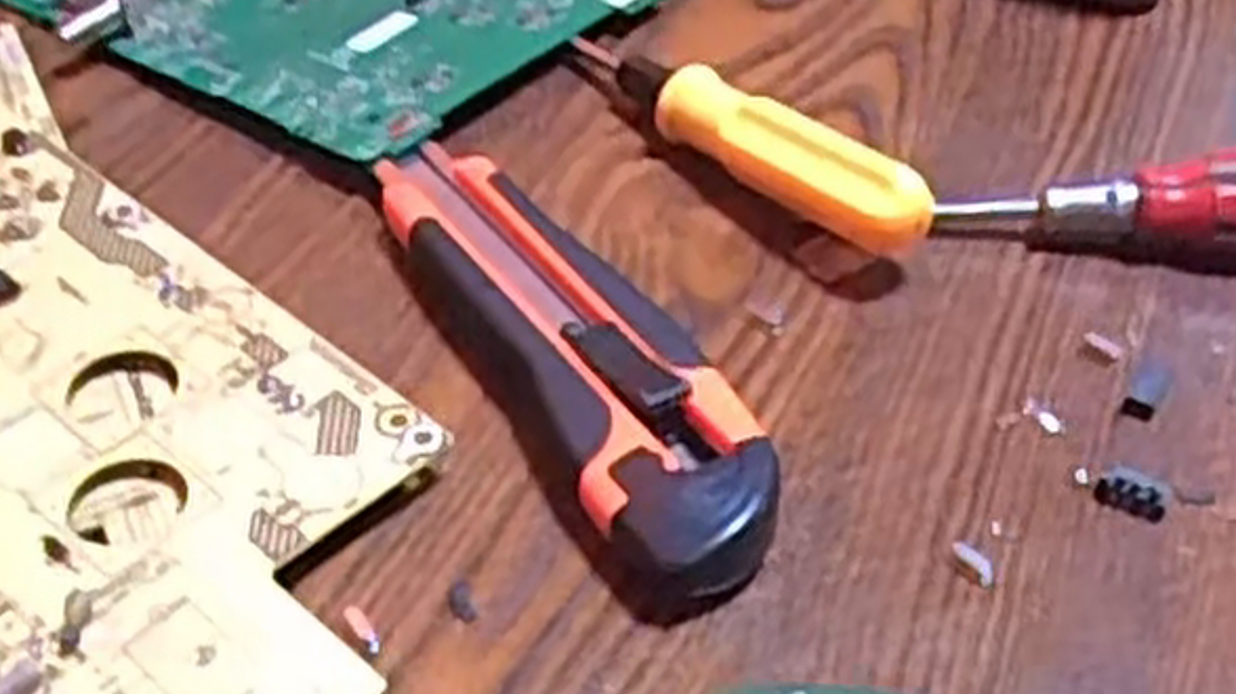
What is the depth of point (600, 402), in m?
0.34
